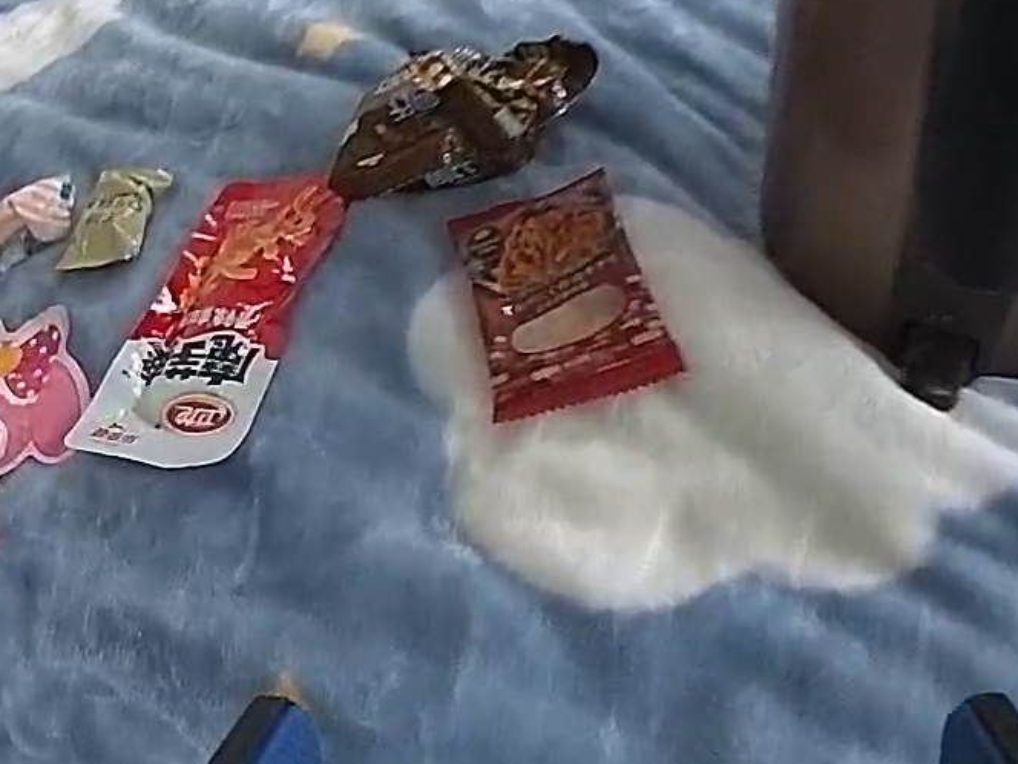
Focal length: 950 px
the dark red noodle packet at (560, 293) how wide 5.3 cm
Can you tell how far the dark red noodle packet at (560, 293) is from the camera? 28.4 cm
